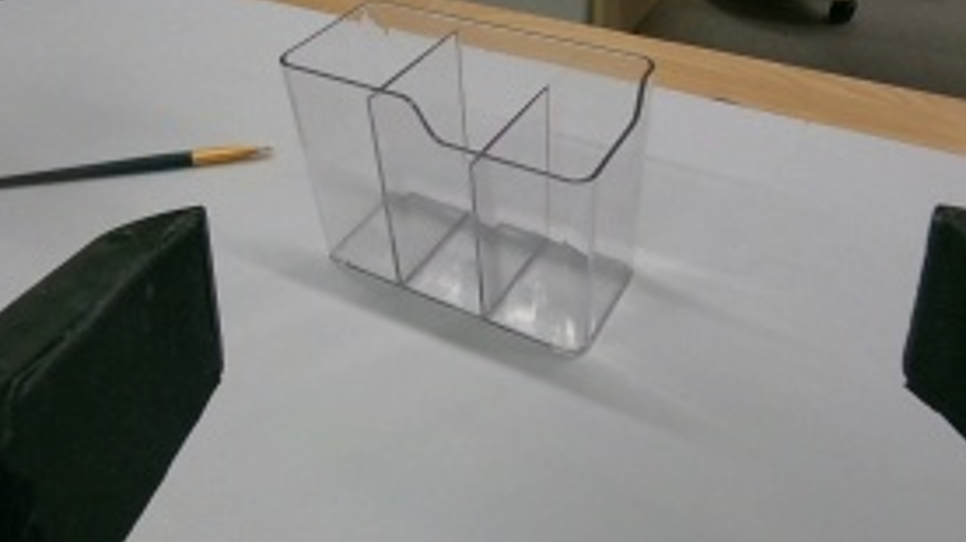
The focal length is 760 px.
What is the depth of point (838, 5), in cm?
177.6
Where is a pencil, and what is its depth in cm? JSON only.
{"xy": [197, 159], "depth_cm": 40.3}
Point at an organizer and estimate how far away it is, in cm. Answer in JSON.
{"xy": [470, 120], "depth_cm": 32.3}
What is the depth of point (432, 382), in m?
0.28
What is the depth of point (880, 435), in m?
0.26
